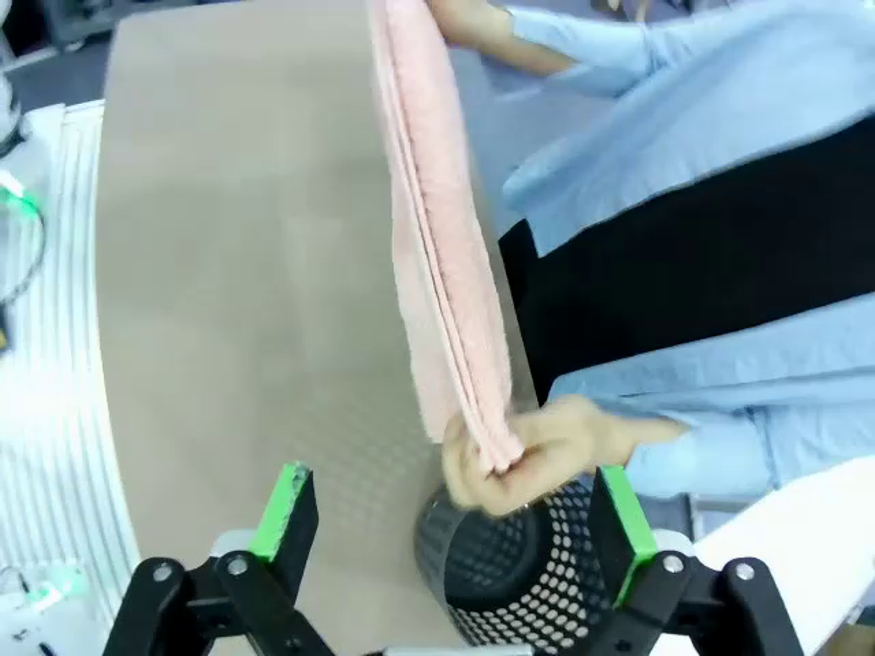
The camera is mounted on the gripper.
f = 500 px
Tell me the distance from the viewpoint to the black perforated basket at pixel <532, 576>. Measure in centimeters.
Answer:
63.9
